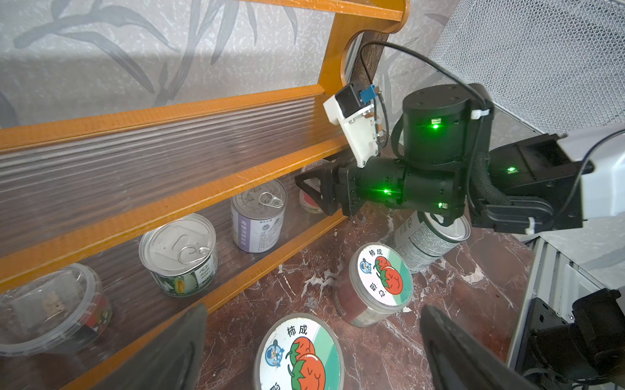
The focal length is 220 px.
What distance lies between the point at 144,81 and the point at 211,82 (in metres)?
0.13

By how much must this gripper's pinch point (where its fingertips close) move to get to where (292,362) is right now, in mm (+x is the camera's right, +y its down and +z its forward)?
(-18, 94, 105)

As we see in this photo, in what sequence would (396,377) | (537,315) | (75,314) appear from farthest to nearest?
(537,315) → (396,377) → (75,314)

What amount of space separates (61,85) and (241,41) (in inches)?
13.19

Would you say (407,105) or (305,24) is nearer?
(407,105)

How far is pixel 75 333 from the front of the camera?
0.19 metres

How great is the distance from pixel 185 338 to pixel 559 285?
0.72 m

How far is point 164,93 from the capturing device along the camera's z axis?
47.1 centimetres

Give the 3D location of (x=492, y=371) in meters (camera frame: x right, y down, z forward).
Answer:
(0.050, 0.046, 0.060)

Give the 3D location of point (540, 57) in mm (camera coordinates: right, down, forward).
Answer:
(478, -267, 456)

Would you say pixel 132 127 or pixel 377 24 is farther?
pixel 377 24

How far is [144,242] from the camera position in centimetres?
23.8

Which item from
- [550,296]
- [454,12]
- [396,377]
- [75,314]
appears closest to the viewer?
[75,314]

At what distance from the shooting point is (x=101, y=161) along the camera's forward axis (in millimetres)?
200

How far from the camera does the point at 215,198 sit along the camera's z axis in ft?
0.65

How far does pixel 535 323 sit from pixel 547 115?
0.40 meters

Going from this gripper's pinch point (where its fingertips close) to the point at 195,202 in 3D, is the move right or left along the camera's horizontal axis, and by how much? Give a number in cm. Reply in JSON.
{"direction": "left", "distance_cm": 10.0}

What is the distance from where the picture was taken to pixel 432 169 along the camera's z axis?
0.22 m

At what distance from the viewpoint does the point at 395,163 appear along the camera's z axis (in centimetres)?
26.2

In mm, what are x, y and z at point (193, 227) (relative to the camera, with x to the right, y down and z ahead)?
(-142, 38, 264)

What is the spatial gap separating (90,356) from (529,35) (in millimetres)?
863

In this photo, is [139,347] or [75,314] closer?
[75,314]

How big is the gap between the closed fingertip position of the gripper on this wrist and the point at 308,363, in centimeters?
14.5

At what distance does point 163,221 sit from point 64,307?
118mm

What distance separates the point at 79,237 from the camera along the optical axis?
151 mm

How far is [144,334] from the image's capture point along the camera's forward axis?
248 mm

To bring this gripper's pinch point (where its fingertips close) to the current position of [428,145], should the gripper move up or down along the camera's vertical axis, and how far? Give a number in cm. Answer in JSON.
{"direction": "up", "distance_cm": 9.4}
